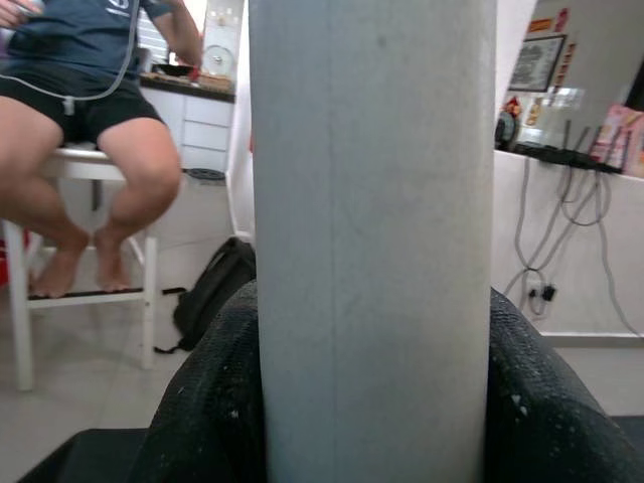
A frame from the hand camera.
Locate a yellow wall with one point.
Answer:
I don't see a yellow wall.
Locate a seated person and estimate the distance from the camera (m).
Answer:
[86, 91], 0.97m
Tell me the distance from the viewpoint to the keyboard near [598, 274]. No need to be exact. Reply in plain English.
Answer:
No keyboard in view, so I can't say.
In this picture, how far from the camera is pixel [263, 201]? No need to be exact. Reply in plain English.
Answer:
The camera is 0.06m from pixel [263, 201].
